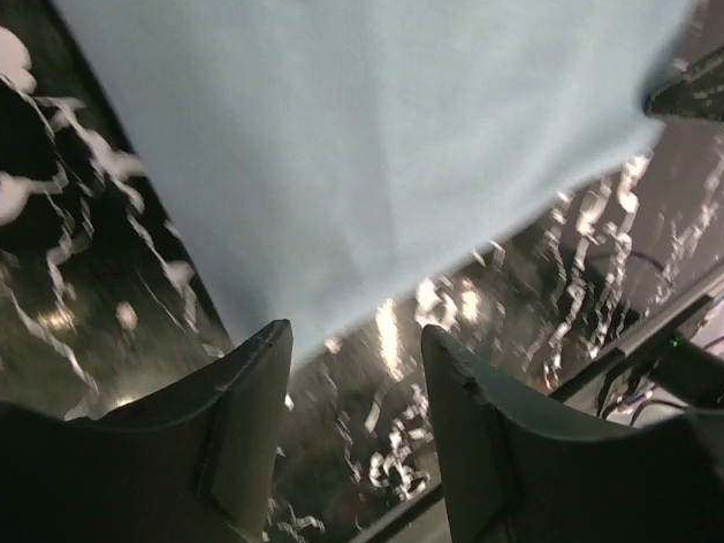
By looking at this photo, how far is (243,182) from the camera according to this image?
144 mm

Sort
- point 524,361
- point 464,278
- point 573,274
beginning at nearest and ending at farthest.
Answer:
1. point 464,278
2. point 573,274
3. point 524,361

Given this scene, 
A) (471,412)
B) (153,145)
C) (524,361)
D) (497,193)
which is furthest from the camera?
(524,361)

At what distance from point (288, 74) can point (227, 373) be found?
91 millimetres

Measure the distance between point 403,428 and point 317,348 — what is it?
0.112 meters

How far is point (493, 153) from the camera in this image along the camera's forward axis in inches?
8.00

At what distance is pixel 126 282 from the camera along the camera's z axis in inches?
5.44

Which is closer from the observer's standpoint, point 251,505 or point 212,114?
point 251,505

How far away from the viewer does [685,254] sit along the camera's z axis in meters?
0.429

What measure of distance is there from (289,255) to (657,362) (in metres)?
0.496

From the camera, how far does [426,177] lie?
0.188 metres

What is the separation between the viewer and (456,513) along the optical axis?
4.03 inches

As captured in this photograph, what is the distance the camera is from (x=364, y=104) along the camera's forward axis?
155 millimetres

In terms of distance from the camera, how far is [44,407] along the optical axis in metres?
0.142

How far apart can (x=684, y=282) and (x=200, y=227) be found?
20.19 inches

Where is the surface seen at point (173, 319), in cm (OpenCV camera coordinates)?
(-6.5, 1.6, 15.3)

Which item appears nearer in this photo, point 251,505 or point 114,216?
point 251,505

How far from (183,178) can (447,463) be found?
0.109 m

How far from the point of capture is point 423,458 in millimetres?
317

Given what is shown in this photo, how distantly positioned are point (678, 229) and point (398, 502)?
32.7cm

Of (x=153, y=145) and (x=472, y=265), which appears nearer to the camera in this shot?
(x=153, y=145)

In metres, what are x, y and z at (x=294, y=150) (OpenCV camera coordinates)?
(-0.022, -0.040, 0.149)

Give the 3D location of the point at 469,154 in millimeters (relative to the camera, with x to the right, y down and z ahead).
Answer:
(47, -51, 195)
